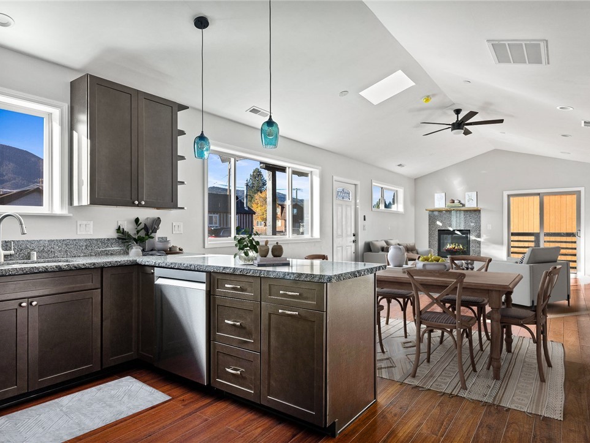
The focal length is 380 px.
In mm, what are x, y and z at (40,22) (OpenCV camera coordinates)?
(-1916, -1497, 2924)

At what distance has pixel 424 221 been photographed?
35.8 feet

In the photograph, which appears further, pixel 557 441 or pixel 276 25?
pixel 276 25

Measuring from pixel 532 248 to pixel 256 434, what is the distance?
176 inches

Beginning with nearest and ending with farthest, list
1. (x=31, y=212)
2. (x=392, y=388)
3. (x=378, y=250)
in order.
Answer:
(x=392, y=388) < (x=31, y=212) < (x=378, y=250)

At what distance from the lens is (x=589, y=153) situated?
725cm

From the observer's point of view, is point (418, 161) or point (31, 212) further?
point (418, 161)

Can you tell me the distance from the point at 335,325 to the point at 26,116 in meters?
3.25

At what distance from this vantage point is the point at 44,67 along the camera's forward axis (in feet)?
11.2

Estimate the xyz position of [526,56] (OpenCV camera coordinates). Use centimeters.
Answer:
(213, -151, 341)

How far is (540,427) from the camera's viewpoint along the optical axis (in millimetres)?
2146

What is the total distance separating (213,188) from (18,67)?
2.41m

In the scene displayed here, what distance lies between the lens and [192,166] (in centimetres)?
468

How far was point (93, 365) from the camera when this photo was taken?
296 cm

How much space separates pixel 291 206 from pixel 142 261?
3.73m

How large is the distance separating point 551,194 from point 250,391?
9.47 m

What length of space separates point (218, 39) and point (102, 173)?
5.17 feet

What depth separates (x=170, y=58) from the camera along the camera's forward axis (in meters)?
3.61

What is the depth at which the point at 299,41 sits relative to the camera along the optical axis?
3.72 m

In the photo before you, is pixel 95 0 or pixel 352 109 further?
pixel 352 109

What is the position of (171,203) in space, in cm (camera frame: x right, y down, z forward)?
(-126, -18, 392)

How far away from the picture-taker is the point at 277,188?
20.8ft

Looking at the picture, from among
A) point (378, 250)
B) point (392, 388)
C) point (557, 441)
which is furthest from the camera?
point (378, 250)
